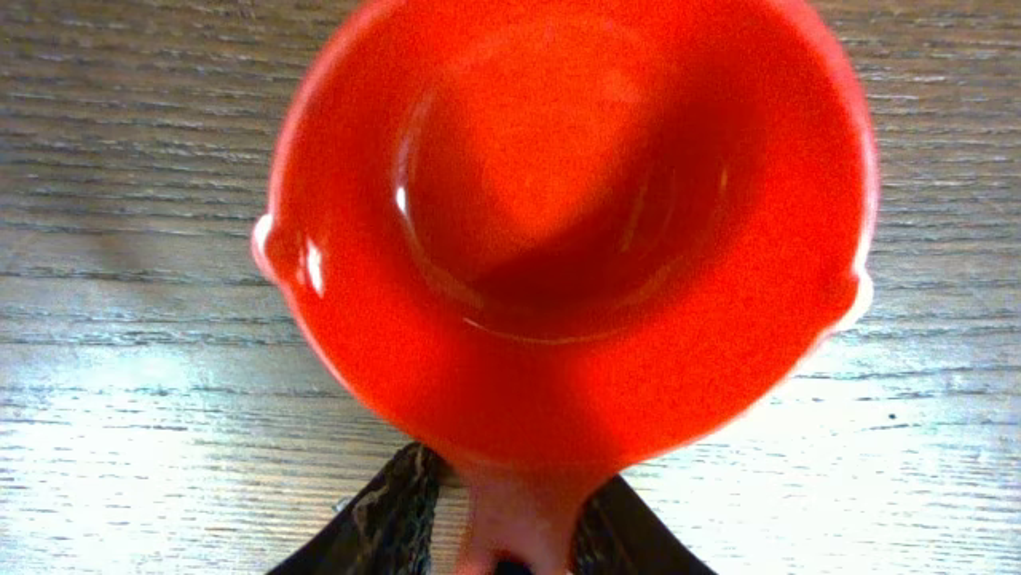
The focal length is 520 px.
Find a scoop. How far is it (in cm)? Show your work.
Location: (562, 237)
Edges: (333, 373), (838, 44)
Span in pixels = √((838 - 333)² + (373 - 44)²) = 603 px
Physical span ≈ 8.8 cm
Depth = focal length × physical span / span in pixels = 520 × 8.8 / 603 = 7.6 cm
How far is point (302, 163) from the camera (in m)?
0.073
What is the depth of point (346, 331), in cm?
7.9
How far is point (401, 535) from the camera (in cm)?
6.7
